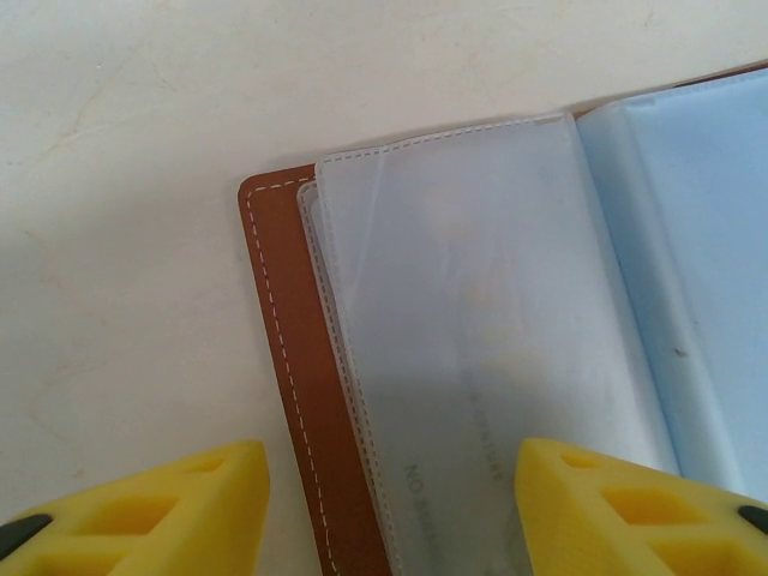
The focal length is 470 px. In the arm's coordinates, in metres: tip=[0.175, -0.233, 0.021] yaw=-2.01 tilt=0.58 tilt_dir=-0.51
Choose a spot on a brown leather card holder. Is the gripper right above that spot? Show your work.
Brown leather card holder: pixel (288, 360)
Spot straight below the gripper: (392, 462)
Error right in the image ≈ -0.021 m
Error up in the image ≈ 0.020 m
Image right, in the arm's axes = (cos(yaw), sin(yaw)) = (cos(-2.01), sin(-2.01)) = (-0.425, -0.905)
Image up, in the arm's axes = (-sin(yaw), cos(yaw)) = (0.905, -0.425)
Move = error right × image right + error up × image up = -0.021 × (-0.425, -0.905) + 0.020 × (0.905, -0.425) = (0.027, 0.011) m
Target = tip + move = (0.175, -0.233) + (0.027, 0.011) = (0.202, -0.222) m
Distance to move = √(0.027² + 0.011²) = 0.029 m
Lined up (within 0.02 m)? 0.029 ≥ 0.02, so no
